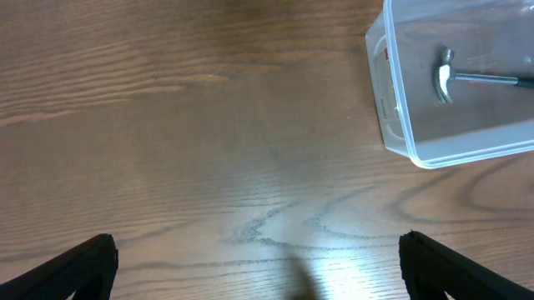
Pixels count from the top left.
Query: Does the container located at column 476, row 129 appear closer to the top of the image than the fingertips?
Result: Yep
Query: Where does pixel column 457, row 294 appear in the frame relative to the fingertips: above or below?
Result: Below
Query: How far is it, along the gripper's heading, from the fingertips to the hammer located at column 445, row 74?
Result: 28.7 cm
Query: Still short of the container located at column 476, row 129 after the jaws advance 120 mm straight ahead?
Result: Yep
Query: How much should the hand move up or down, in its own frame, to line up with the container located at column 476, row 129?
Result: 6.2 cm down
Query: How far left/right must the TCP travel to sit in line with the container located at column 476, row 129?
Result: 27.9 cm right
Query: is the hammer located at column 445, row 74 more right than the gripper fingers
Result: Yep
